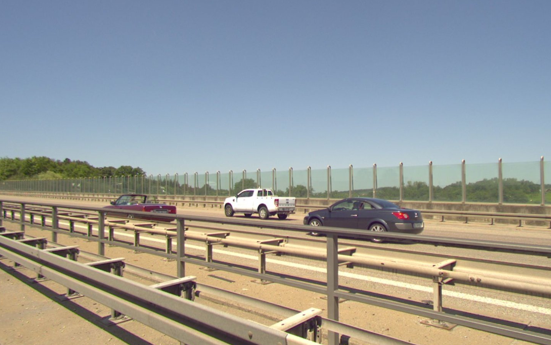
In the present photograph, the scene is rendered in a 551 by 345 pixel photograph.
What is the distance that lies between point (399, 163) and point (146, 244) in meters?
18.4

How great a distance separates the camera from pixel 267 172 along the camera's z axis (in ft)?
110

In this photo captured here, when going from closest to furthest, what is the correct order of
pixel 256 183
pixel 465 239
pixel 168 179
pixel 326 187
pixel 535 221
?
pixel 465 239 < pixel 535 221 < pixel 326 187 < pixel 256 183 < pixel 168 179

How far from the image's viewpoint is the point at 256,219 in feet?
75.6

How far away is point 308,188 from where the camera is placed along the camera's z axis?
30.4 metres

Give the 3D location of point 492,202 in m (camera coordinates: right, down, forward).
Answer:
(12.16, 1.62, 20.74)

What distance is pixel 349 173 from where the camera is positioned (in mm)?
27485

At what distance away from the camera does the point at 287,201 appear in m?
21.1

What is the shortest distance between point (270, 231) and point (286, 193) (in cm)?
763

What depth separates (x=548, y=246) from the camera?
1150 cm

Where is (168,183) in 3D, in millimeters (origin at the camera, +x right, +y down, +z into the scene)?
(-12613, 1309, 46109)

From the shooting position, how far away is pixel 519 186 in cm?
1991

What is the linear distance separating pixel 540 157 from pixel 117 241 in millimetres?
19913

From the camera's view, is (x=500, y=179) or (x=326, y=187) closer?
(x=500, y=179)

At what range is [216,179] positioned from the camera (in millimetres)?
38854

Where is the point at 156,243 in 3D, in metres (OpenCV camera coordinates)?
(-3.28, 1.92, 10.81)

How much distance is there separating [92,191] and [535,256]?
62867mm

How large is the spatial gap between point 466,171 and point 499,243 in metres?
10.6

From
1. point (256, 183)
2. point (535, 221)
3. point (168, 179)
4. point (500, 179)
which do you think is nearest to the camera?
point (535, 221)

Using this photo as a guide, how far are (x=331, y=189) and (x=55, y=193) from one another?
6463 cm

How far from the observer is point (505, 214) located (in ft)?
62.3

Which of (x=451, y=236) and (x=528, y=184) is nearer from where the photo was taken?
(x=451, y=236)

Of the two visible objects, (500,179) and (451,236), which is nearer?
(451,236)
